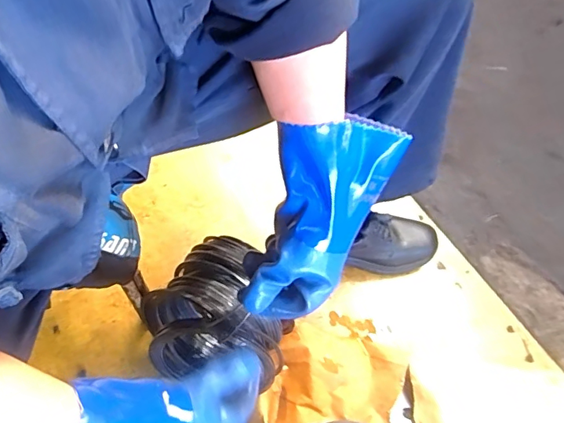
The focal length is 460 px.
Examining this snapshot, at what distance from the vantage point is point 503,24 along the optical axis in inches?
46.03

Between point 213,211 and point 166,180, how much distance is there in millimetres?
105

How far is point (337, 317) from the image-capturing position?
0.777m

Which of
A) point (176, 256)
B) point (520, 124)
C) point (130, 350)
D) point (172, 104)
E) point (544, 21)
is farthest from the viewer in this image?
point (544, 21)

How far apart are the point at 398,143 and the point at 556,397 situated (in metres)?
0.559

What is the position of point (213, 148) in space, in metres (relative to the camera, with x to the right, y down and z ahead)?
(-0.132, -0.112, 0.855)

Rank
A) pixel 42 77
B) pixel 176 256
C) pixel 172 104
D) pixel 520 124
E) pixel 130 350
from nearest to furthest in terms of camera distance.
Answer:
pixel 42 77
pixel 172 104
pixel 130 350
pixel 176 256
pixel 520 124

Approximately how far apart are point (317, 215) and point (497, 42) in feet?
2.958

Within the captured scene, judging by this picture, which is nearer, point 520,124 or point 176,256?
point 176,256

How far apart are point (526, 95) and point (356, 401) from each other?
745 mm

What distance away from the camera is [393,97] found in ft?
1.674

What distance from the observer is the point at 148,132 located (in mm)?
357

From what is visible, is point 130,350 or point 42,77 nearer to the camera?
point 42,77

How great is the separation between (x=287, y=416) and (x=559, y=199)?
2.136 ft

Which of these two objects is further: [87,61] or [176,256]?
[176,256]

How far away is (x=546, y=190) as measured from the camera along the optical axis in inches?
38.10

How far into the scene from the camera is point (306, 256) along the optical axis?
45.1cm

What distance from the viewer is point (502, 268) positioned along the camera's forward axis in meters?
0.871

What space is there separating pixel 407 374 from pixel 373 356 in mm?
55

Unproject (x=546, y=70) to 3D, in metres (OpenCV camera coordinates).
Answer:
(0.532, -0.279, 1.112)

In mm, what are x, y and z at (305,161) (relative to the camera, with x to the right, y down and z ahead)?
(17, -42, 429)

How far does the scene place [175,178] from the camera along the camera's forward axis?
0.843 metres

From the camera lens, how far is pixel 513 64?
3.697 feet
